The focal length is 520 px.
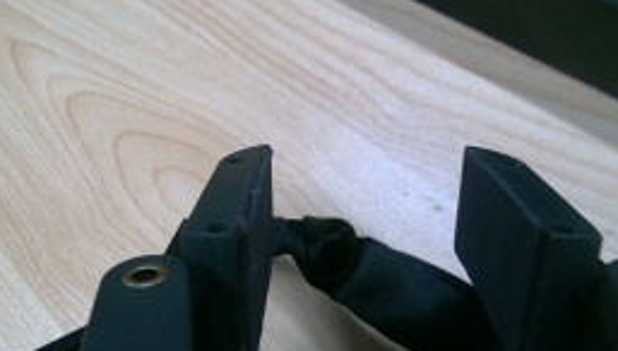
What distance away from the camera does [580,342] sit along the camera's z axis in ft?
0.243

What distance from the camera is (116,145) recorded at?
164mm

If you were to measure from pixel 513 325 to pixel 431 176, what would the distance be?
6.3 cm

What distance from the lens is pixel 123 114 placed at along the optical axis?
0.171 m

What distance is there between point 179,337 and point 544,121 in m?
0.118

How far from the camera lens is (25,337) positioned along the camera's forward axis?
5.35 inches

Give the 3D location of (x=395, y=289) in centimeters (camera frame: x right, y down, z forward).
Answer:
(1.6, 2.1, 9.8)

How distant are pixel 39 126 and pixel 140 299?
5.26 inches

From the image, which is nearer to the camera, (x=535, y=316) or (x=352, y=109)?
(x=535, y=316)

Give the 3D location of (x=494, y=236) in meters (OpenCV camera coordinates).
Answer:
(0.031, 0.010, 0.087)

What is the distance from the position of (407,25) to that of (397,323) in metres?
0.105

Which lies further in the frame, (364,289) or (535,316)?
(364,289)

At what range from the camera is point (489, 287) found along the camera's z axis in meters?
0.089

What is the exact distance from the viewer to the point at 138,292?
0.219 feet

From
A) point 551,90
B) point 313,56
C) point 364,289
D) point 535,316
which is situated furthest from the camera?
point 313,56

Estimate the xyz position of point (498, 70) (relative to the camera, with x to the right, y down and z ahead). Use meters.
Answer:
(0.056, -0.031, 0.152)

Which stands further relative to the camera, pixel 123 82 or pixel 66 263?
pixel 123 82

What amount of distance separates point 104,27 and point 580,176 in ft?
0.556

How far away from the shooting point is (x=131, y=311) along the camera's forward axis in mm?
63

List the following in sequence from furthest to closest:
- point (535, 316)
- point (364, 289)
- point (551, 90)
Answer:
point (551, 90), point (364, 289), point (535, 316)

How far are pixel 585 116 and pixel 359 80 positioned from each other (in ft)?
0.211

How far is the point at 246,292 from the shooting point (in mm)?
76

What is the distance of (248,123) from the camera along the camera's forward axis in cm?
15.9
